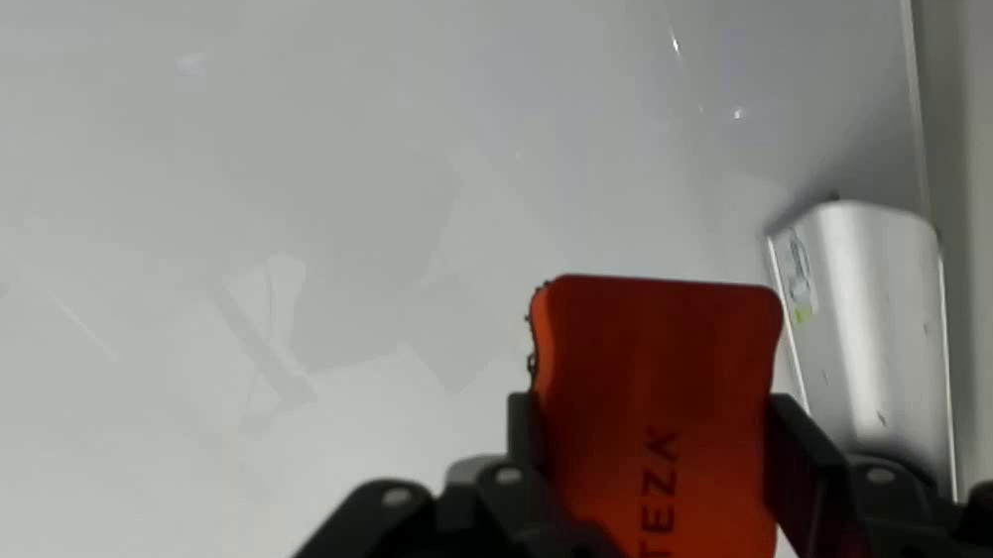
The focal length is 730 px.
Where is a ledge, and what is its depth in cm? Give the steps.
Position in the image: (870, 314)
Edges: (789, 356), (945, 344)
Size in pixels = √((945 − 789)² + (356 − 344)²) = 156 px
True size ≈ 6.3 cm
Depth = focal length × true size ÷ size in pixels = 730 × 6.3 ÷ 156 = 29.5 cm
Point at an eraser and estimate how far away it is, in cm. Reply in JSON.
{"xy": [667, 392], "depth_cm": 16.0}
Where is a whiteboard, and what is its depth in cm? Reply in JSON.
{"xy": [171, 392], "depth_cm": 30.4}
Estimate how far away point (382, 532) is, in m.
0.107
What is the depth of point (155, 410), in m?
0.307
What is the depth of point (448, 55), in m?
0.245
